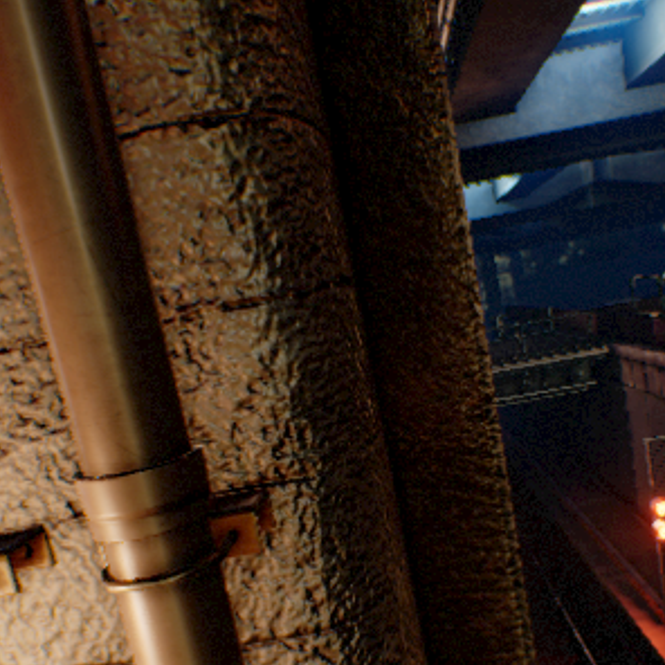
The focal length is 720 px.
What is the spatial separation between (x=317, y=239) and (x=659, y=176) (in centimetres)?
5103

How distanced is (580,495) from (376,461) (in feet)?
94.7

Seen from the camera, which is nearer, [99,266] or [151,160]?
[99,266]

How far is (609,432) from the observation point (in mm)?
26685

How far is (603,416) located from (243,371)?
28.1 meters

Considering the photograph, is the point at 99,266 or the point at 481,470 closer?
the point at 99,266

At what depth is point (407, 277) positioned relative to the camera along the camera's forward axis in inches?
93.9

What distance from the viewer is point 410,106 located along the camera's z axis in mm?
2366

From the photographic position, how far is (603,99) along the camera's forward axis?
2216 centimetres

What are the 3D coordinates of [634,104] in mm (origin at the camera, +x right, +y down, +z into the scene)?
(9022, -6544, 22097)

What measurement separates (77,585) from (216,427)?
1.71 ft

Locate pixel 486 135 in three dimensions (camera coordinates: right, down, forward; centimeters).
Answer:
(469, -567, 2246)

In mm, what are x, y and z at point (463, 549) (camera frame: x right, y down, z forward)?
(465, 767, 2407)

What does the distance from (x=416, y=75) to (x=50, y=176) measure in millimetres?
1414

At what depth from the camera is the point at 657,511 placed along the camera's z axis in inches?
628

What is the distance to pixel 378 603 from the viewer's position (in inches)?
69.1

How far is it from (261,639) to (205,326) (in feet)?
2.48

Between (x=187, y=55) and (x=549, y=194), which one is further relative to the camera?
(x=549, y=194)

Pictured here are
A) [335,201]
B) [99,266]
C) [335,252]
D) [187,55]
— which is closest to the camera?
[99,266]

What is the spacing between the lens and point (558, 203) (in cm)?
4919

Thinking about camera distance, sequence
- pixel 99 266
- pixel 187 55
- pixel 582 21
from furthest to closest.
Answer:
pixel 582 21, pixel 187 55, pixel 99 266

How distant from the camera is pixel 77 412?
130cm

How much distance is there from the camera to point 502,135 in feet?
73.6
